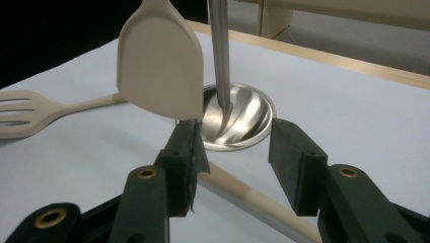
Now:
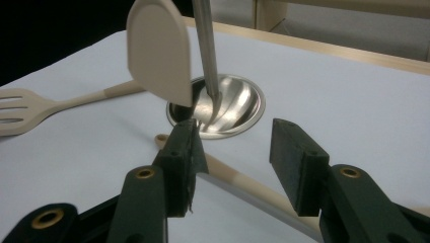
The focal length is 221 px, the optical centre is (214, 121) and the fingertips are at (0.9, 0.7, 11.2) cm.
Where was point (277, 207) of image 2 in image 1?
[283, 222]
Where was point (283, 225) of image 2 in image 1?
[287, 240]
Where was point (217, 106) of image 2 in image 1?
[227, 117]
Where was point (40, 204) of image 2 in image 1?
[43, 204]
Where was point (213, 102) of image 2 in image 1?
[223, 113]
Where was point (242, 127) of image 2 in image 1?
[253, 140]
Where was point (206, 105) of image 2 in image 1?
[216, 116]
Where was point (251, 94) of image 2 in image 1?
[260, 105]
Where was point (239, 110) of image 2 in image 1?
[249, 122]
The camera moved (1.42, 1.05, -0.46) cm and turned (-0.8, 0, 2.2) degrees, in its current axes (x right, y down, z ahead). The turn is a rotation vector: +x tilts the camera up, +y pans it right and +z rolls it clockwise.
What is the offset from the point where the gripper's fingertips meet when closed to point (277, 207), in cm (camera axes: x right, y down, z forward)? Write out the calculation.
Match in image 1: (283, 222)
Lens distortion: small
Corrected for the turn = (283, 222) rotated by (0.8, 0, -2.2) degrees = (286, 216)
Disparity in x = 286 - 277 = 9 px, too small to triangulate
Estimated depth ≈ 20.9 cm
Right of the camera = (x - centre x) * depth / focal length = (277 - 214) * 20.9 / 221 = 6.0 cm
Down from the camera = (y - centre y) * depth / focal length = (207 - 121) * 20.9 / 221 = 8.1 cm
Offset = (right, down, depth) - fingertips = (6.0, 8.1, 20.9) - (0.9, 0.7, 11.2) = (5.1, 7.4, 9.7) cm
Between the fingers? no
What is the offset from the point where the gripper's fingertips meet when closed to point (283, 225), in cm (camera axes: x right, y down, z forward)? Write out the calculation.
Match in image 1: (287, 240)
Lens distortion: small
Corrected for the turn = (287, 240) rotated by (0.8, 0, -2.2) degrees = (291, 233)
Disparity in x = 291 - 283 = 8 px, too small to triangulate
Estimated depth ≈ 20.5 cm
Right of the camera = (x - centre x) * depth / focal length = (283 - 214) * 20.5 / 221 = 6.4 cm
Down from the camera = (y - centre y) * depth / focal length = (225 - 121) * 20.5 / 221 = 9.6 cm
Offset = (right, down, depth) - fingertips = (6.4, 9.6, 20.5) - (0.9, 0.7, 11.2) = (5.5, 8.9, 9.3) cm
Between the fingers? no
